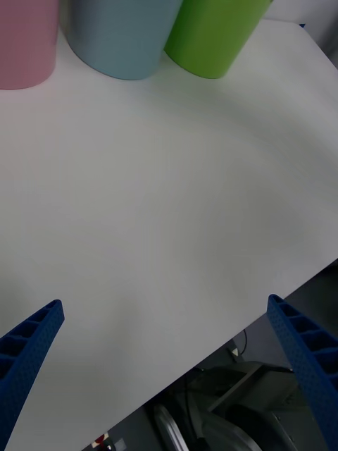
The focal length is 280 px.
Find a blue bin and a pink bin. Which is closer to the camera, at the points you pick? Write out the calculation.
Blue bin: at (126, 39), depth ≈ 37.6 cm
Pink bin: at (27, 36), depth ≈ 30.3 cm
Compare the depths: 30.3 < 37.6
Closer to the camera: pink bin
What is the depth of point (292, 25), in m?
0.82
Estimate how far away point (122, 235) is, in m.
0.32
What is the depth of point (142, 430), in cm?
81.6
